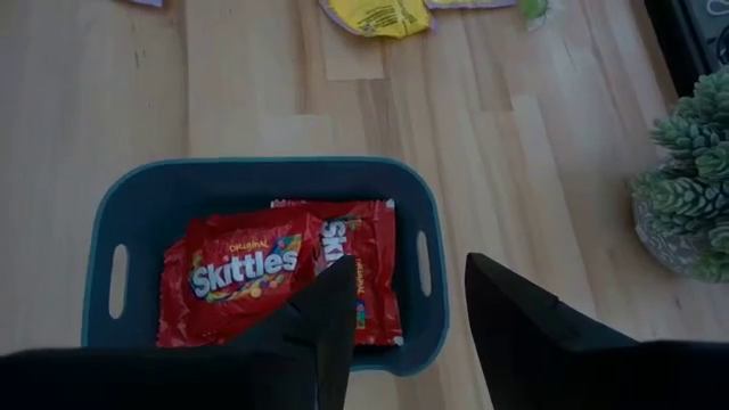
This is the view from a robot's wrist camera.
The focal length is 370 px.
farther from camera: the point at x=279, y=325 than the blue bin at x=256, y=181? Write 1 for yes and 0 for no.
0
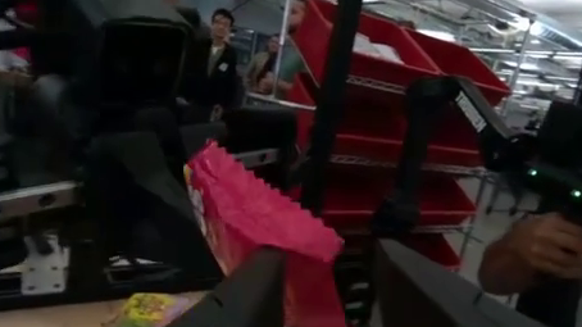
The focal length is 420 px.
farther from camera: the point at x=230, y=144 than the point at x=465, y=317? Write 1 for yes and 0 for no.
1
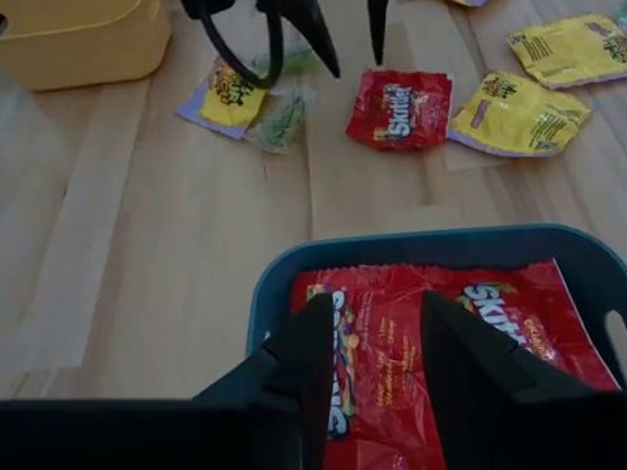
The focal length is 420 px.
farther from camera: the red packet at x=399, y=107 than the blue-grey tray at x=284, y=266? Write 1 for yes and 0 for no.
1
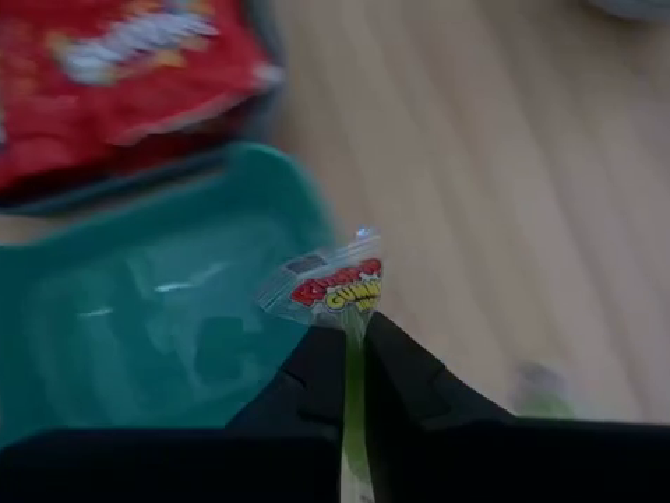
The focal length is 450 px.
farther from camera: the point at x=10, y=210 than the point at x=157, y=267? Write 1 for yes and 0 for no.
0
